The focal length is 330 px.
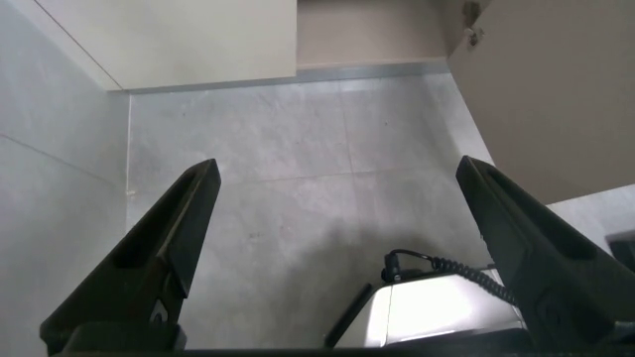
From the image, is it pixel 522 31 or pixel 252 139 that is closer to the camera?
pixel 522 31

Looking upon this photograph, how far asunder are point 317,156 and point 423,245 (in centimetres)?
34.3

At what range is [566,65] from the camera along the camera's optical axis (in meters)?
0.521

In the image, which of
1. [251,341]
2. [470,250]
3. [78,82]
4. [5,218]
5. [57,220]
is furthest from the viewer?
[470,250]

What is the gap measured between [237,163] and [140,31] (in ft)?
1.138

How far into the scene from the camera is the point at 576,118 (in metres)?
0.518

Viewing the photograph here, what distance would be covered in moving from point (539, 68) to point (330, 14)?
1.466ft

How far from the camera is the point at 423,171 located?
0.842 metres

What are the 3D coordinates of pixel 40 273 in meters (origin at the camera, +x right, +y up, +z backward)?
(-0.434, -0.144, -0.499)

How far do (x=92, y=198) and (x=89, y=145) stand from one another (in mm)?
109

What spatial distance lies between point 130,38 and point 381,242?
2.198 ft

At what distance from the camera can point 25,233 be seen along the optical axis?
47.8 cm

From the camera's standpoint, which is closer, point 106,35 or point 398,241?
point 106,35

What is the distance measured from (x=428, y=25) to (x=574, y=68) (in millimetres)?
357

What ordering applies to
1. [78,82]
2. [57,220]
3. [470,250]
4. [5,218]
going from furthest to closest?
[470,250] > [78,82] > [57,220] > [5,218]

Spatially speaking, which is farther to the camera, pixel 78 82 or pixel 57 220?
pixel 78 82

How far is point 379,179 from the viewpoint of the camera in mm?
826

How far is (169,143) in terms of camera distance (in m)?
0.799

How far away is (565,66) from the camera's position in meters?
0.521

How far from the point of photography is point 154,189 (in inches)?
30.25

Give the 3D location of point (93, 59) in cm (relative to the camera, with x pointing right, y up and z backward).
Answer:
(-42.6, 23.1, -60.9)

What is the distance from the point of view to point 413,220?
2.649 ft

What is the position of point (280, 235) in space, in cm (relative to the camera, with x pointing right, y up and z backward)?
(-8.8, -12.9, -77.2)
